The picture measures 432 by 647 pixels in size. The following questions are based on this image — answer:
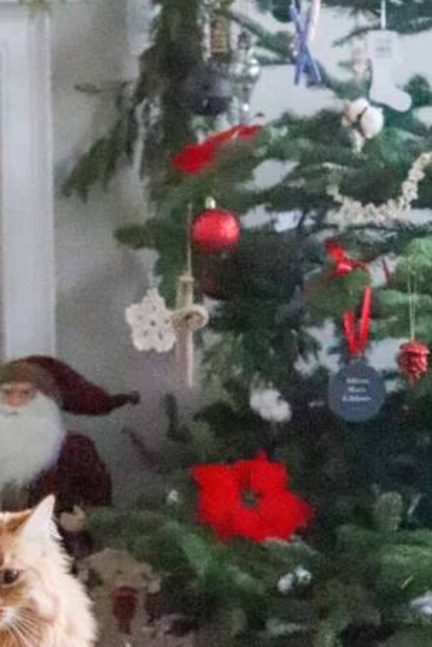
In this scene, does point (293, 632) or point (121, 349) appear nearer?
point (293, 632)

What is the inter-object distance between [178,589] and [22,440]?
39cm

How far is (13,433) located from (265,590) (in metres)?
0.55

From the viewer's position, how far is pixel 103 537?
9.02ft

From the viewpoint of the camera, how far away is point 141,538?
263 cm

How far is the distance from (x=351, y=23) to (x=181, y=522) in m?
1.09

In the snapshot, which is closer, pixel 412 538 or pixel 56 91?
pixel 412 538

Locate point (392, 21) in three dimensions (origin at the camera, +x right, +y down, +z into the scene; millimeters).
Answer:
(256, -436, 2682)

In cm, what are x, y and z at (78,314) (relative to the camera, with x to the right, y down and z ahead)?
(-24, -2, 327)

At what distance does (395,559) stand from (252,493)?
0.36 meters

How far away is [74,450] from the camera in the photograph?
2.98m

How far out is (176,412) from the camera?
325 centimetres

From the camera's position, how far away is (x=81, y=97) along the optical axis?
319 centimetres

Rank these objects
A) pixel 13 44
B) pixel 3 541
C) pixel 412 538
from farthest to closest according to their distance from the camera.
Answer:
pixel 13 44 → pixel 412 538 → pixel 3 541

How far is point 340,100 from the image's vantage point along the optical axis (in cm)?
284

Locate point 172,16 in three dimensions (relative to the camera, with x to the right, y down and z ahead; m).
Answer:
(-0.07, -0.50, 3.03)

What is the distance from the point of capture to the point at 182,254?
265 centimetres

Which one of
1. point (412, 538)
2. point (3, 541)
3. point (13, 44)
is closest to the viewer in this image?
point (3, 541)

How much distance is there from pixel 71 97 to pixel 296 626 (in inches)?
42.0

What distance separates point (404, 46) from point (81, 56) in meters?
0.64

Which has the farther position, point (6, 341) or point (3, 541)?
point (6, 341)

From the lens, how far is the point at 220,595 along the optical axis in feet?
8.47

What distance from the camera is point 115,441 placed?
3293mm
